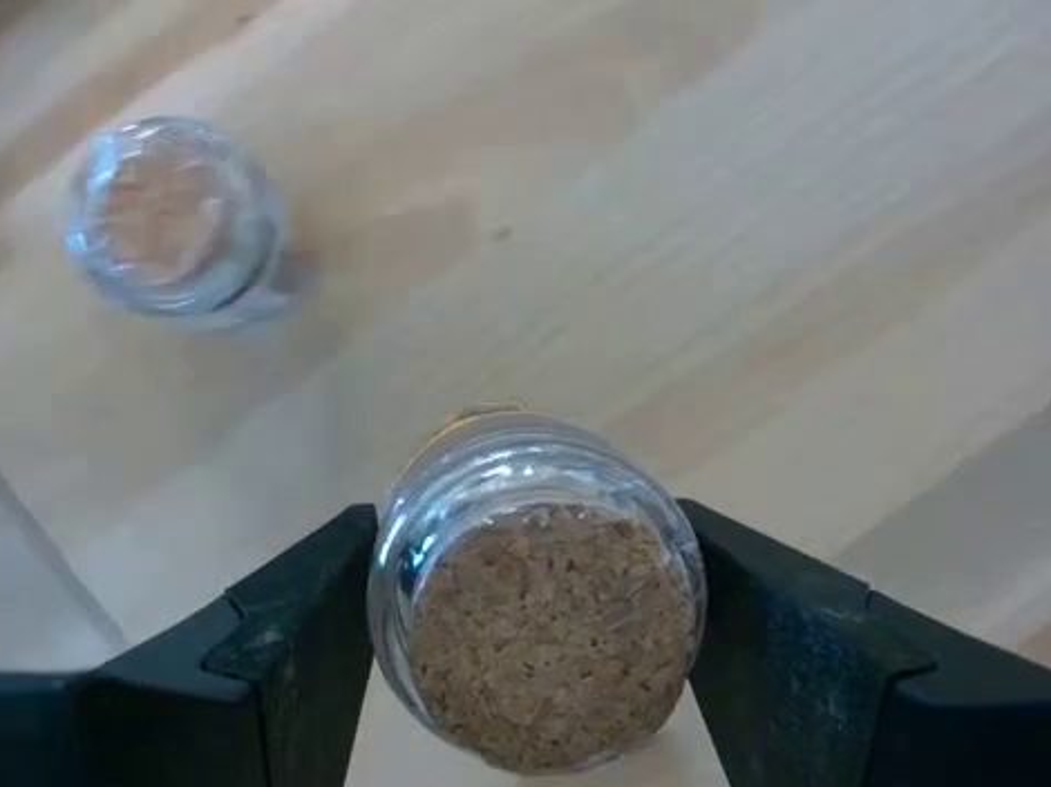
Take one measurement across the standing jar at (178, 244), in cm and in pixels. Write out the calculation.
Physical span ≈ 3.8 cm
Edge pixels: (167, 317), (198, 122)
Span in pixels = √((198 - 167)² + (317 - 122)²) = 197 px
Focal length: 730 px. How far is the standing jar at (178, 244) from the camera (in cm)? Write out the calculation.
Distance from the camera = focal length · physical span / span in pixels = 730 · 3.8 / 197 = 14.1 cm
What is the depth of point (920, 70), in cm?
18.6
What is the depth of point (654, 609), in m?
0.078
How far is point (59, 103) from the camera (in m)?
0.238
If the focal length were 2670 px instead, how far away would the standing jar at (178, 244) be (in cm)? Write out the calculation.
Distance from the camera = focal length · physical span / span in pixels = 2670 · 3.8 / 197 = 51.5 cm
